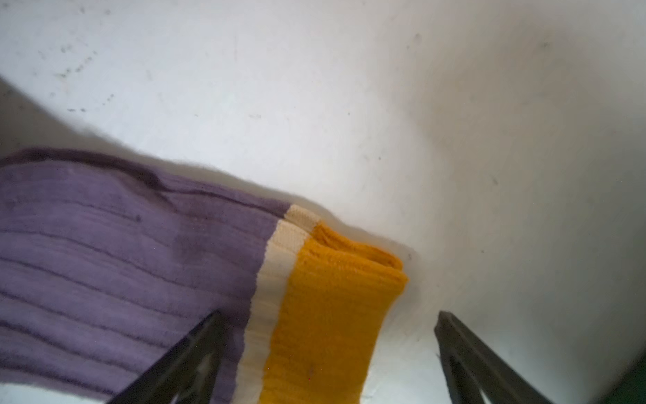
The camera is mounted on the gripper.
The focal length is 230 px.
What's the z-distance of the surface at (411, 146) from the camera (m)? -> 0.094 m
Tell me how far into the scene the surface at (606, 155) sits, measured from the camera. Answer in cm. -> 10.1 cm
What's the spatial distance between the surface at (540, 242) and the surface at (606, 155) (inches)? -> 1.8 in
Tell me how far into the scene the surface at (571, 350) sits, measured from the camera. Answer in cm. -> 11.8 cm
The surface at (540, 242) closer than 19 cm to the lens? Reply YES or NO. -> YES
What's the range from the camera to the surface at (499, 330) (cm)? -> 11.3 cm
